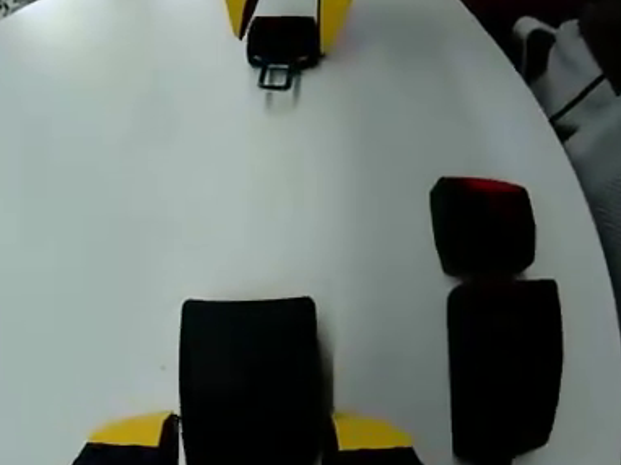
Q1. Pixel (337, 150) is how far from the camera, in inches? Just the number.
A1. 7.6

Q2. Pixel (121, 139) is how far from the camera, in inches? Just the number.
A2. 7.7

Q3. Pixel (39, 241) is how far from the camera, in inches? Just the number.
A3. 6.3

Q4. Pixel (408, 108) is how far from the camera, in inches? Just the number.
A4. 8.4

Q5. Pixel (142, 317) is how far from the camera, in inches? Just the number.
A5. 5.7

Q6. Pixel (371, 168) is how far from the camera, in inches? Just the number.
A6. 7.5

